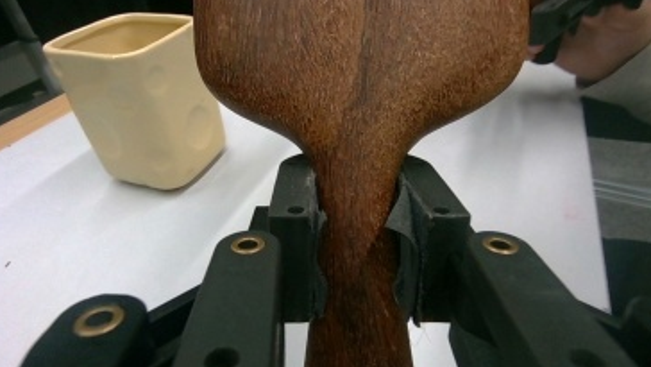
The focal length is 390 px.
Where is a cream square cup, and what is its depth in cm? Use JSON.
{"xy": [145, 106], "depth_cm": 25.0}
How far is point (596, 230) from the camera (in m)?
0.252
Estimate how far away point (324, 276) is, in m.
0.088
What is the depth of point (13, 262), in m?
0.257
